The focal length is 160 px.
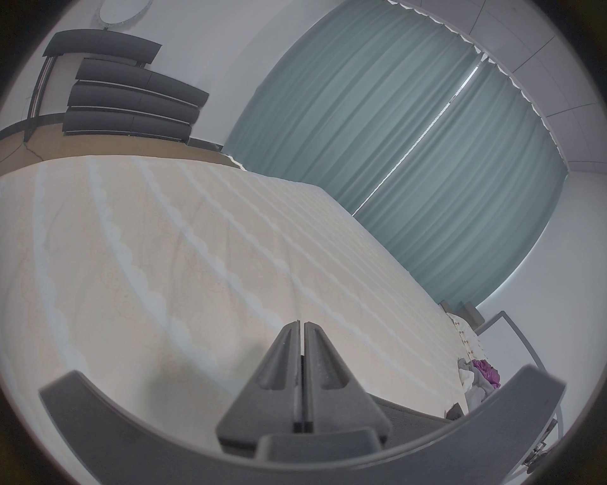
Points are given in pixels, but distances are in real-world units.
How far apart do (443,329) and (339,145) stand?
4.928 feet

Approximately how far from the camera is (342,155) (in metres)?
1.290

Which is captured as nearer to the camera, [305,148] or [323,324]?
[323,324]

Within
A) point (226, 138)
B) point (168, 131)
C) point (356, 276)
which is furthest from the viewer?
point (226, 138)

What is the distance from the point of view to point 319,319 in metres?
0.197

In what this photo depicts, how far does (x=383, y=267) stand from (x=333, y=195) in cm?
93.2

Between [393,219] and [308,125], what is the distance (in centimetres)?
114.2

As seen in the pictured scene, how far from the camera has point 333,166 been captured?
1339 millimetres

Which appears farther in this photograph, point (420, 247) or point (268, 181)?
point (420, 247)

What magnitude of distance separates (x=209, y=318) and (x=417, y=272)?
167.7cm

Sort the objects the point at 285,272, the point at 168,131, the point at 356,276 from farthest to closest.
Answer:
the point at 168,131 → the point at 356,276 → the point at 285,272

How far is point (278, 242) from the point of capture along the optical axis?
0.269 m

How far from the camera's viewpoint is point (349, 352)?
0.182m

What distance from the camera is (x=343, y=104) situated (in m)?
1.158

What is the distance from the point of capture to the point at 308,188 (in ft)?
2.792

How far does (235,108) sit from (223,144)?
458 millimetres

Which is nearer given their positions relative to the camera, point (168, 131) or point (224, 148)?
point (168, 131)

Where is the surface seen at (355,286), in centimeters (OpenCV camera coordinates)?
(11.0, 9.1, 32.8)

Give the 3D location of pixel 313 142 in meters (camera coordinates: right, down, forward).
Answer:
(0.099, -0.914, 1.341)

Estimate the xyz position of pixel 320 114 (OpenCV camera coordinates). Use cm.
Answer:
(16.2, -116.8, 125.1)

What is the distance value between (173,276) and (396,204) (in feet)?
4.852

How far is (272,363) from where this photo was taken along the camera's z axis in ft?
0.194

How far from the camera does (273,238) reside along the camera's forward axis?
27.1cm
